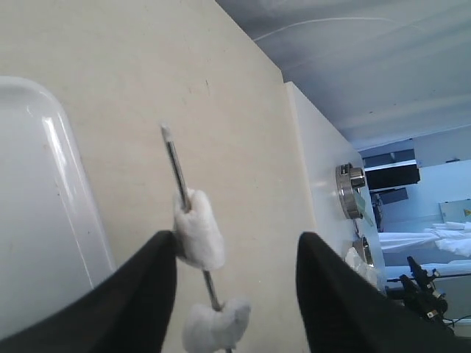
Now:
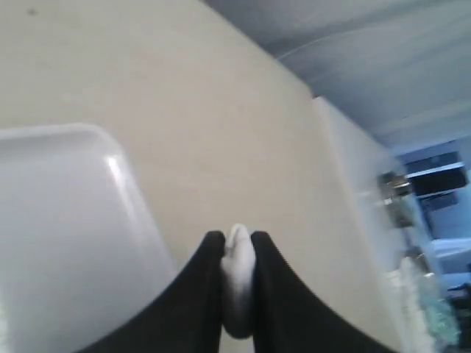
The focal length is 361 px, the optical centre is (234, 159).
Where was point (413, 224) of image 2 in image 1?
[362, 216]
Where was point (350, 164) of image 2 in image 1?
[311, 153]
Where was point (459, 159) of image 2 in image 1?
[414, 156]
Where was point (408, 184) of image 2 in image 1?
[362, 176]
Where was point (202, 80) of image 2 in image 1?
[166, 49]
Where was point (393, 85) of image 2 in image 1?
[362, 80]
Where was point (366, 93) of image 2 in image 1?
[335, 85]
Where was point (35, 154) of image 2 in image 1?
out of view
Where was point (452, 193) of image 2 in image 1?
[404, 189]
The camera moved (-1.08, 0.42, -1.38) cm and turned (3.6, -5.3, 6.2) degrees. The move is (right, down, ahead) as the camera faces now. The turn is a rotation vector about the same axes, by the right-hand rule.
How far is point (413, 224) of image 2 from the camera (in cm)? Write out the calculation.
In image 1: (362, 216)
Lens distortion: small
Corrected for the turn = (362, 216) rotated by (-3.6, 5.3, -6.2) degrees = (410, 225)
Disparity in x = 410 − 413 = -3 px, too small to triangulate
Depth ≈ 125.5 cm
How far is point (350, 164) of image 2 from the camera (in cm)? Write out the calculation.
In image 1: (311, 153)
Lens distortion: small
Corrected for the turn = (311, 153) rotated by (-3.6, 5.3, -6.2) degrees = (347, 165)
Disparity in x = 347 − 350 = -3 px, too small to triangulate
Depth ≈ 101.6 cm
